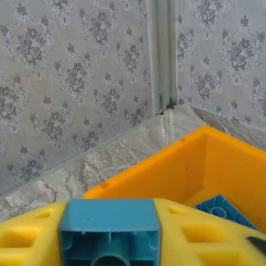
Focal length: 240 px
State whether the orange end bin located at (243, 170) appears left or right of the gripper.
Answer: right
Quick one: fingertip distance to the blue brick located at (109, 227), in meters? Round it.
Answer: around 0.02 m
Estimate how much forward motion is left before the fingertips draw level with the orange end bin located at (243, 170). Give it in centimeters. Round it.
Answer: around 11 cm
